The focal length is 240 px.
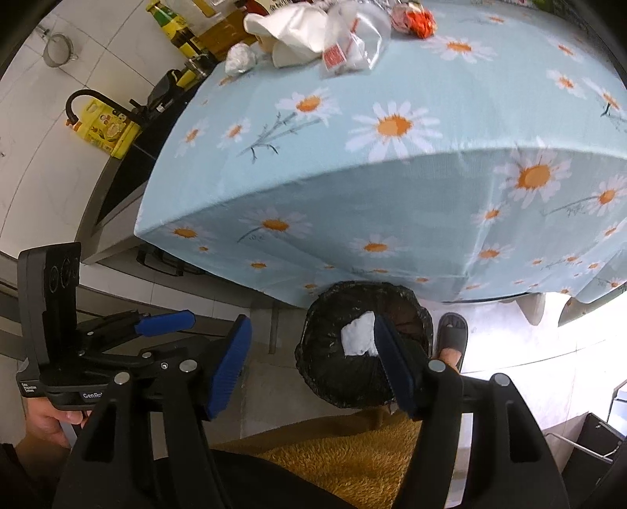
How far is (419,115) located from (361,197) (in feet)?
0.216

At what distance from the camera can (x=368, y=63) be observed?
137 millimetres

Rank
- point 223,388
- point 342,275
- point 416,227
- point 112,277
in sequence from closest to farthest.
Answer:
point 223,388, point 416,227, point 342,275, point 112,277

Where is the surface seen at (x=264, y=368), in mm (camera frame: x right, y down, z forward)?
(-219, 514, 1043)

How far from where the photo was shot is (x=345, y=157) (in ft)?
0.405

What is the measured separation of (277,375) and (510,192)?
1.097 m

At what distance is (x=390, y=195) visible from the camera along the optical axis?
0.470ft

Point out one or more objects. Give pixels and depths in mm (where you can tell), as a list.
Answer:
- red wrapper (419, 17)
- light blue daisy cloth (392, 156): 111 mm
- foil ball (240, 57)
- clear plastic bag (352, 42)
- yellow container (105, 129)

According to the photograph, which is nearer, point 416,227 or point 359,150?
point 359,150

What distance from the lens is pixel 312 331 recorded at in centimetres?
46.4

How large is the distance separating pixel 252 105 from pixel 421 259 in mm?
240

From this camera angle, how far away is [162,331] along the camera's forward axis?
186 mm

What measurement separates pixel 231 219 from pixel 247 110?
0.365 ft

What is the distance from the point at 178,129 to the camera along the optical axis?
282 millimetres

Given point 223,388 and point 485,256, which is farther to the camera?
point 485,256

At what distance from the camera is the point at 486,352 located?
2.233 ft

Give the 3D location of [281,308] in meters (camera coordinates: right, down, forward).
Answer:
(-0.133, 0.224, 1.094)

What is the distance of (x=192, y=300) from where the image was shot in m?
0.865
